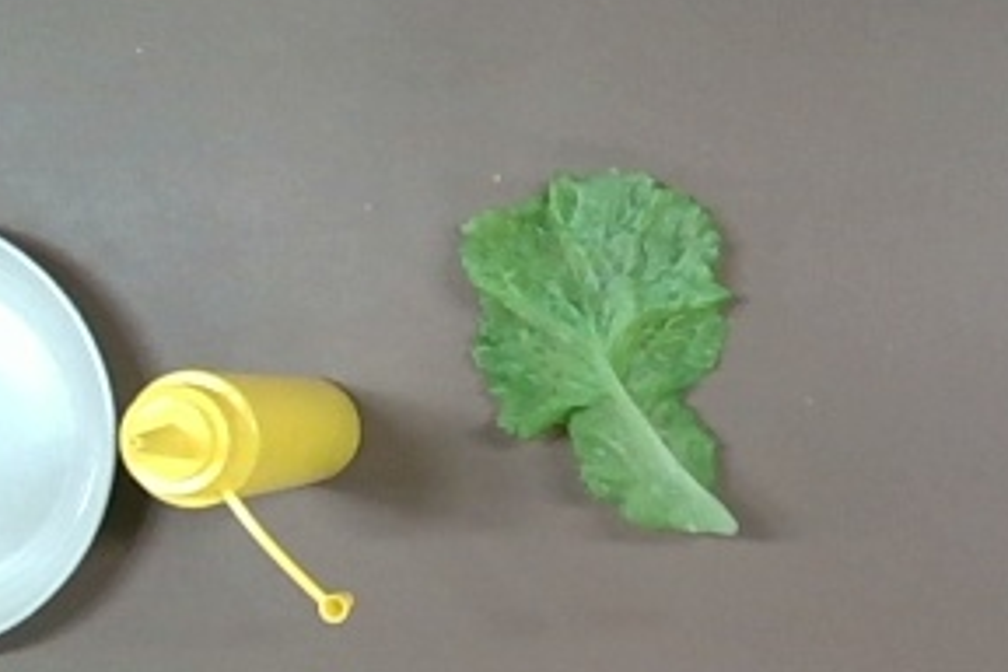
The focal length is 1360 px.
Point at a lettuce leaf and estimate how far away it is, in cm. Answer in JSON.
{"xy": [600, 288], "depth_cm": 58.2}
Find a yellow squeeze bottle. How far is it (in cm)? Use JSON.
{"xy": [211, 439], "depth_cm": 41.6}
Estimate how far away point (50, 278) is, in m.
0.606
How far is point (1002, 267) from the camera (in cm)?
59.6
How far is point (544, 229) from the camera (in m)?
0.587
